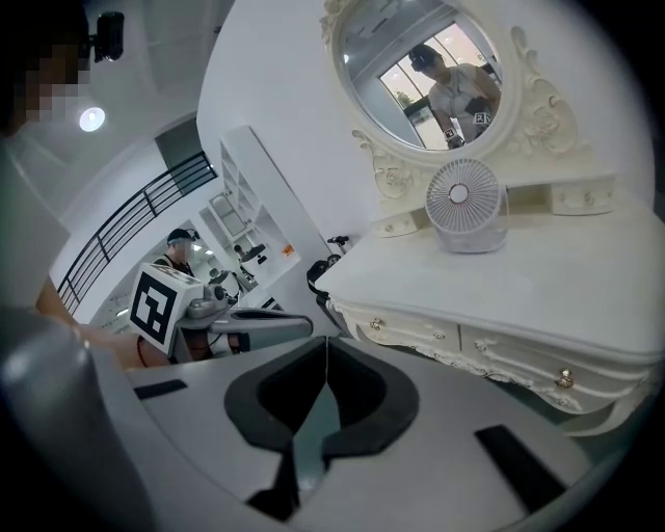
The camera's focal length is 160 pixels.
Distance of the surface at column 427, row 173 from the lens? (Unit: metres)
0.419 meters
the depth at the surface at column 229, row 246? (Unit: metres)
3.081 meters
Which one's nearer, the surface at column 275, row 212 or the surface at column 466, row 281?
the surface at column 466, row 281
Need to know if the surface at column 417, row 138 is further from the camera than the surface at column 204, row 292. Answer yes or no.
yes
